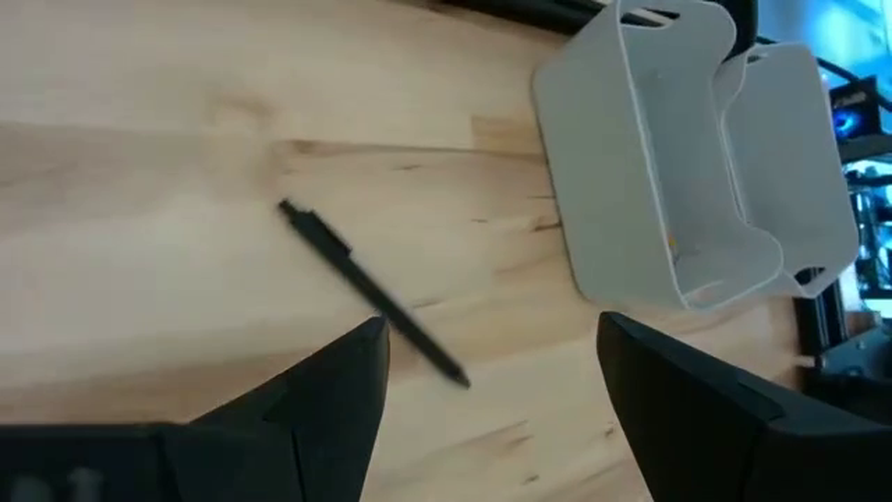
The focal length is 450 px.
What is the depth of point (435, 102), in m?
0.274
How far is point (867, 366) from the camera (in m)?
0.528
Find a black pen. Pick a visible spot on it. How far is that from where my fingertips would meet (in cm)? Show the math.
Where the fingertips would meet: at (492, 334), depth: about 11.0 cm
Black pen: at (304, 221), depth: about 22.2 cm
Forward = object depth - fingertip depth = 22.2 - 11.0 = 11.2 cm
Right of the fingertips: about -8.2 cm
Down from the fingertips: about -3.6 cm
Total distance = sqrt(forward^2 + right^2 + down^2) = sqrt(11.2^2 + (-8.2)^2 + (-3.6)^2) = 14.3 cm
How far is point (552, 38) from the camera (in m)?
0.332
